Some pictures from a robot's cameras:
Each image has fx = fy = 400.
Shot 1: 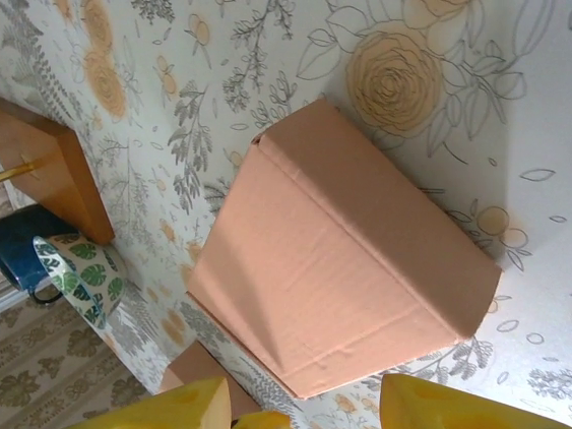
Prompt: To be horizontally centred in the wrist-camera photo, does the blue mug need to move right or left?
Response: right

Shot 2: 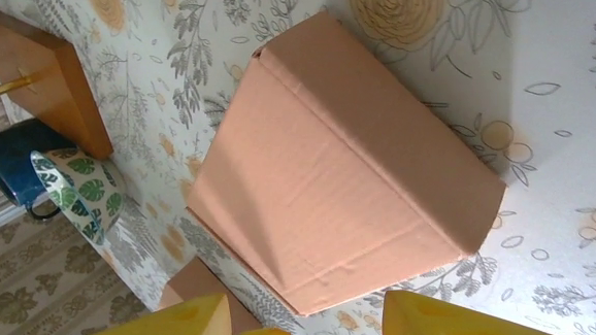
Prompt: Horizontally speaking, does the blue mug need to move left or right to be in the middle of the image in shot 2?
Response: right

